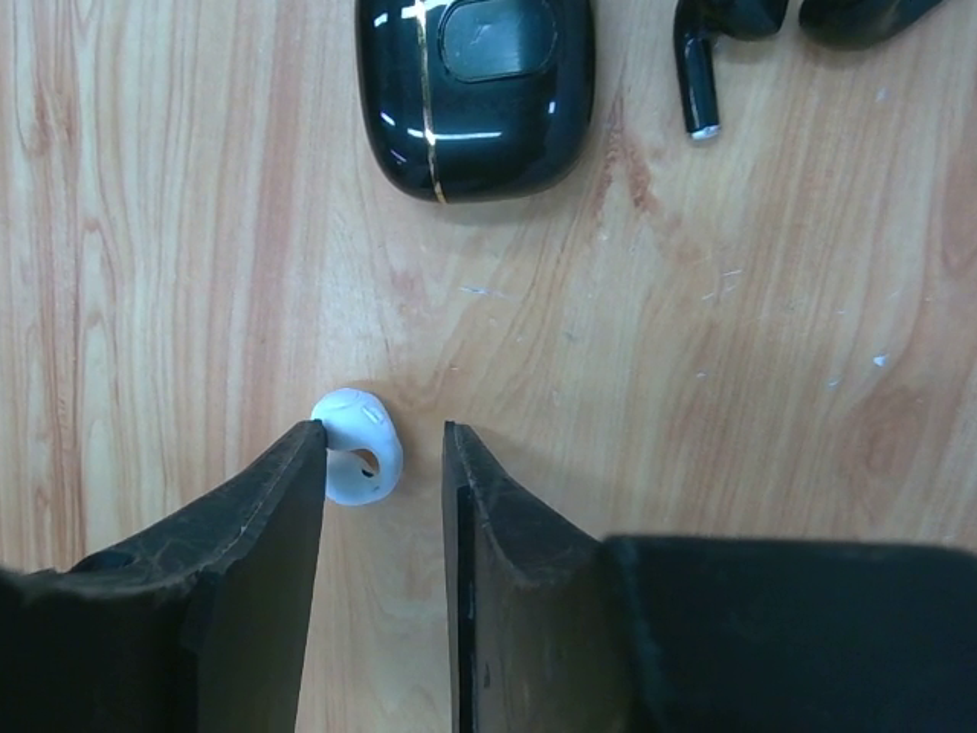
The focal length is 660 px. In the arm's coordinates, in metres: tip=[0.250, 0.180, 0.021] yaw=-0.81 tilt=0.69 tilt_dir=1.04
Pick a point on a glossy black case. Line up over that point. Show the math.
Glossy black case: pixel (473, 64)
Where the gripper would land: (379, 438)
Offset right in the image ≈ 0.023 m
Offset up in the image ≈ 0.076 m
Image right, in the arm's axes = (cos(yaw), sin(yaw)) = (cos(-0.81), sin(-0.81)) = (0.689, -0.724)
Image up, in the arm's axes = (-sin(yaw), cos(yaw)) = (0.724, 0.689)
Move = offset right * image right + offset up * image up = 0.023 * (0.689, -0.724) + 0.076 * (0.724, 0.689) = (0.071, 0.036) m
Goal = tip + move = (0.250, 0.180) + (0.071, 0.036) = (0.321, 0.216) m
Distance to move = sqrt(0.071^2 + 0.036^2) = 0.080 m
Lined up before moving (within 0.02 m)? 0.080 >= 0.02, so no
